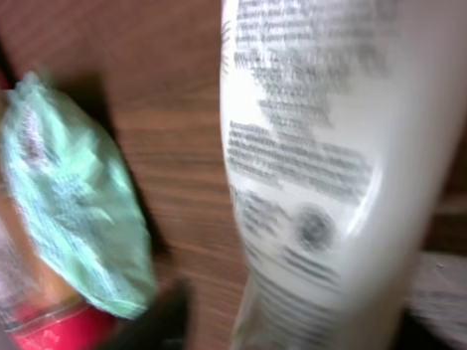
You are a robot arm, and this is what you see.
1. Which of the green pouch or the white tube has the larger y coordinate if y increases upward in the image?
The white tube.
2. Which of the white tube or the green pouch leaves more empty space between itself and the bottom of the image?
The white tube.
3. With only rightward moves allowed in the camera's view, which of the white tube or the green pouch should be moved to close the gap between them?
The green pouch.
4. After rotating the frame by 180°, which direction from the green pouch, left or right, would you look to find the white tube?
Left.
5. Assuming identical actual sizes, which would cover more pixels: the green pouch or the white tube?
The white tube.
